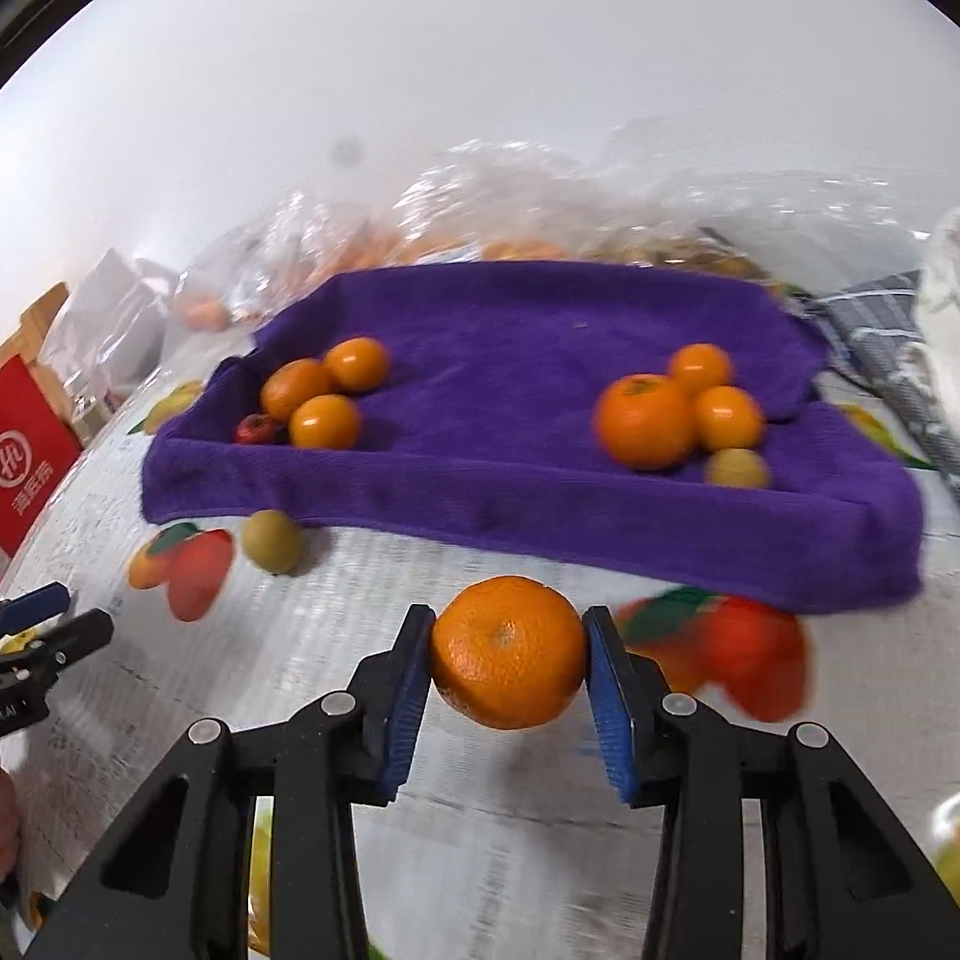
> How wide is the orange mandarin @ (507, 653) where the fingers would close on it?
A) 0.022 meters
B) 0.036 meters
B)
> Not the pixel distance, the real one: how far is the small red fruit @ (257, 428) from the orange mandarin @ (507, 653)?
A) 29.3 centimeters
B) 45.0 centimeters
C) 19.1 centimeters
C)
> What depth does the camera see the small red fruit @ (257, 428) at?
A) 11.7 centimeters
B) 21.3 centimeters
B)
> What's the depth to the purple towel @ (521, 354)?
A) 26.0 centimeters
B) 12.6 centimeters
A)
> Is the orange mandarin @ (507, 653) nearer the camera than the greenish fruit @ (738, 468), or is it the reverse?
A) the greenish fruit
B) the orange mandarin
B)
